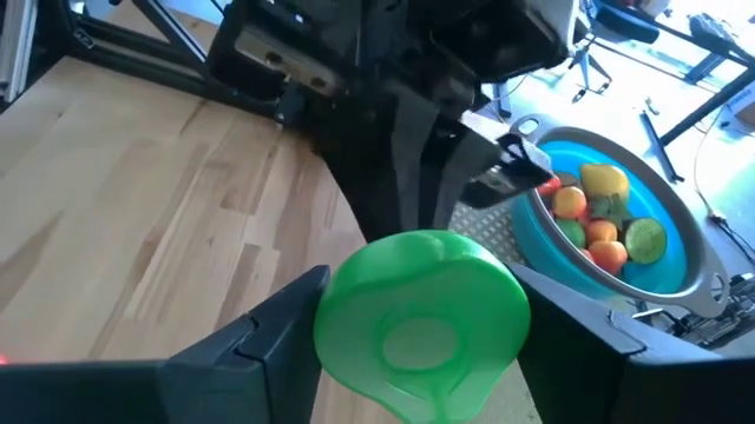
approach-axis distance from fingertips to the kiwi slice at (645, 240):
25.3 centimeters.
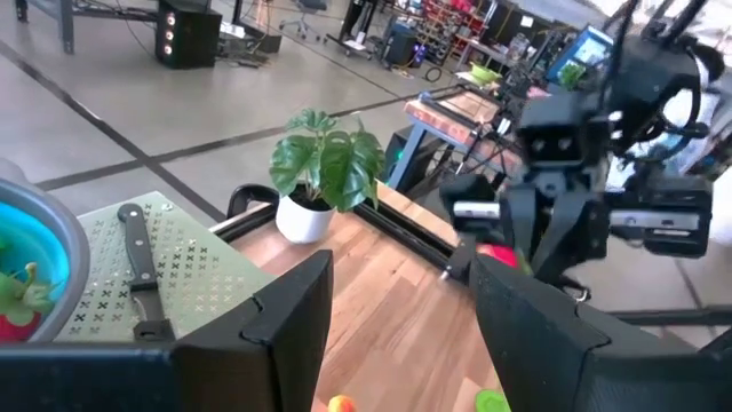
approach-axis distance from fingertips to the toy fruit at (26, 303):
9.8 centimeters.
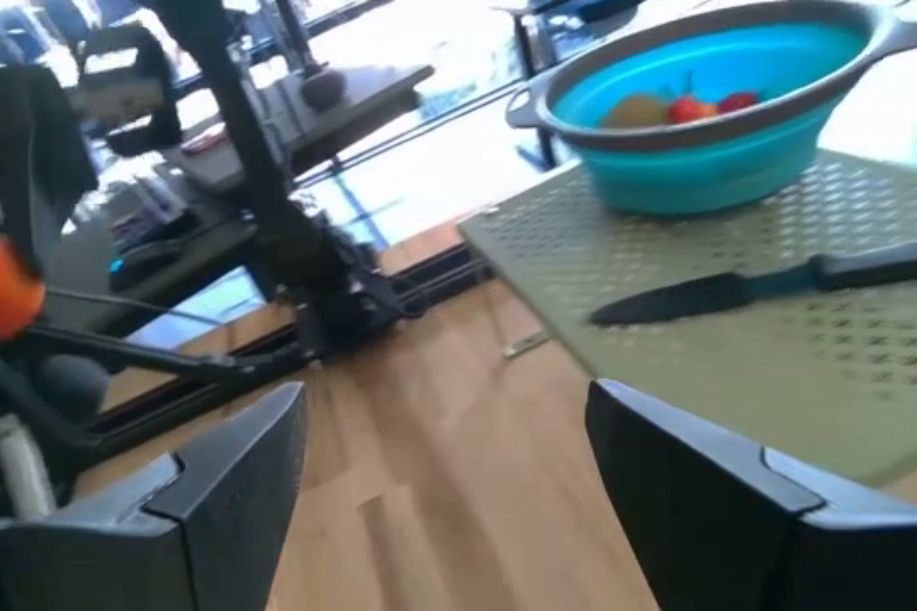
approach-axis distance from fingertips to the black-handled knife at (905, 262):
15.4 centimeters.
